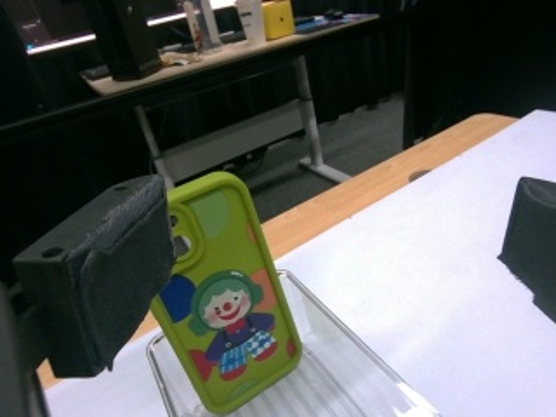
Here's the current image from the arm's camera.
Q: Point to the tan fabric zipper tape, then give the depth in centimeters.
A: No tan fabric zipper tape in view, so I can't say.
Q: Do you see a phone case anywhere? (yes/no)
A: Yes.
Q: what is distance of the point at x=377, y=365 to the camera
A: 18.7 cm.
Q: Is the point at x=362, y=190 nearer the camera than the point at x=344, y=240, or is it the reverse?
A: The point at x=344, y=240.
